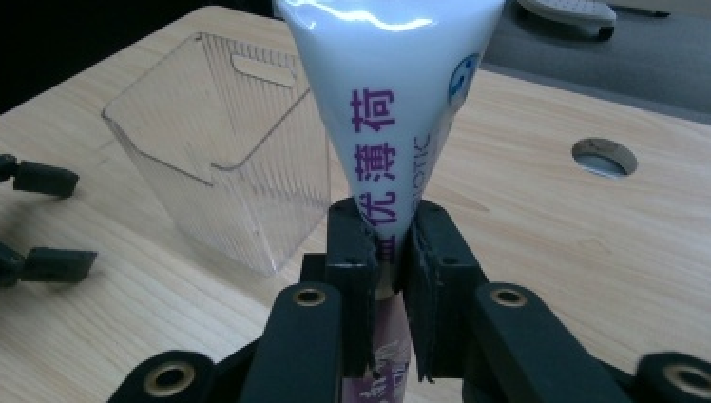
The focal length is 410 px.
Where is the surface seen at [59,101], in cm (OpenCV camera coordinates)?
(-32.1, -10.8, 43.9)

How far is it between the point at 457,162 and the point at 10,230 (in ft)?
1.20

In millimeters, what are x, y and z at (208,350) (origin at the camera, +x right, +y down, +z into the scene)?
(-90, 91, 248)

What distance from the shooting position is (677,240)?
0.29 metres

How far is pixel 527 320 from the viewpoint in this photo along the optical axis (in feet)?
0.21

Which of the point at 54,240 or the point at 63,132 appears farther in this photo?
the point at 63,132

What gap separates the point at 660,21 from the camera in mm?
1696

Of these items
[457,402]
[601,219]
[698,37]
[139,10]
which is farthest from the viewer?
[698,37]

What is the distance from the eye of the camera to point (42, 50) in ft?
4.18

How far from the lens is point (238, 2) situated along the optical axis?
144.8 cm

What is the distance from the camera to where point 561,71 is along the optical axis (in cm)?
148.5

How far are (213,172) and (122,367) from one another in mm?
138

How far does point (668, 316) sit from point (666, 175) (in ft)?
0.43

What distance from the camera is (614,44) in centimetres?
159.2

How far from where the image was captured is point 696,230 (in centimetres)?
29.4

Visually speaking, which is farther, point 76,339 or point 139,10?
point 139,10

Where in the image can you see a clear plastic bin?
(221, 168)

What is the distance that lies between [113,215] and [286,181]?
17.4cm
